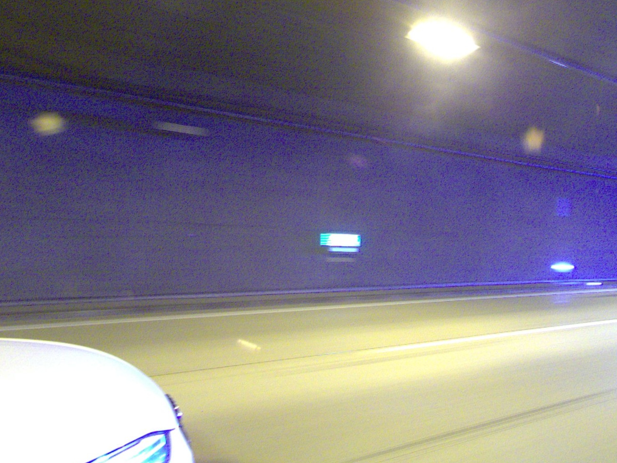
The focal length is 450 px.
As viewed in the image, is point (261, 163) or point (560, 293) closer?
point (261, 163)

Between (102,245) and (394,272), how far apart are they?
25.7 feet

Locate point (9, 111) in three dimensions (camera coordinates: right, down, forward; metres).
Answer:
(-5.65, -2.17, 8.59)

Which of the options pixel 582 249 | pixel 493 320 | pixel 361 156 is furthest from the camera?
pixel 582 249

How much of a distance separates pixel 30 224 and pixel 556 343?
946cm

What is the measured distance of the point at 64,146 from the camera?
9.04 meters

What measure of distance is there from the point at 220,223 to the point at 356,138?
15.1ft

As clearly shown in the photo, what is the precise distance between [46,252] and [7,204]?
1078 mm

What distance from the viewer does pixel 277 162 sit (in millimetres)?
11350

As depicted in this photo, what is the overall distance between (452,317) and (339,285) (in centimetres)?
399

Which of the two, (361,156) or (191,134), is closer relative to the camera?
(191,134)

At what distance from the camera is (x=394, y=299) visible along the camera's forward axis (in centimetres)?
1099

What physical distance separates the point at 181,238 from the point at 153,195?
1086mm

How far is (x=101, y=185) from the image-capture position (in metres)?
9.34

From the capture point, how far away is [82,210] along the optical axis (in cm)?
918

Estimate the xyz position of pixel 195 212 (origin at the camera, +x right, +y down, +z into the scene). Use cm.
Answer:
(-259, -43, 1028)

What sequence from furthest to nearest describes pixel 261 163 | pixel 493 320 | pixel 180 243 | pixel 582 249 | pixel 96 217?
pixel 582 249 → pixel 261 163 → pixel 180 243 → pixel 96 217 → pixel 493 320

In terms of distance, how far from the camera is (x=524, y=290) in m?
13.5

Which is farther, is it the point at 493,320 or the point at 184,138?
the point at 184,138

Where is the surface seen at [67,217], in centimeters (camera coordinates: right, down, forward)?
(-483, -26, 904)

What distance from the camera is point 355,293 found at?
11098mm

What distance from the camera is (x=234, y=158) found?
35.4 feet

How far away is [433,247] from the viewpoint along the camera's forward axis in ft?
45.6
